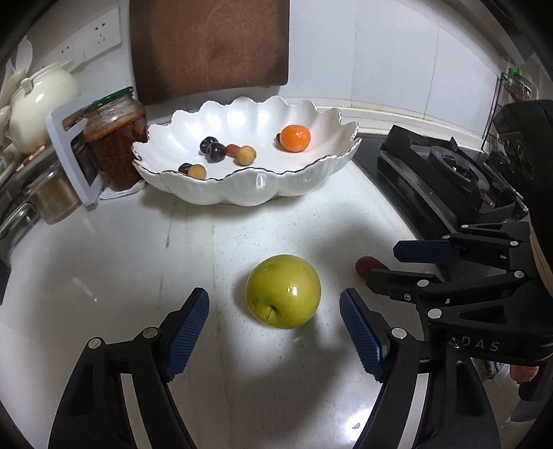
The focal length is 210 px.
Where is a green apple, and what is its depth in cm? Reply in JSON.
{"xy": [282, 291], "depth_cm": 11.6}
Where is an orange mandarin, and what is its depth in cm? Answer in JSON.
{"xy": [295, 137], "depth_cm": 27.4}
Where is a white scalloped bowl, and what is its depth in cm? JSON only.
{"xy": [249, 188], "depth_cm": 16.2}
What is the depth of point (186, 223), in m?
0.21
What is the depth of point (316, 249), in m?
0.19
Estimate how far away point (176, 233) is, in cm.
20.2
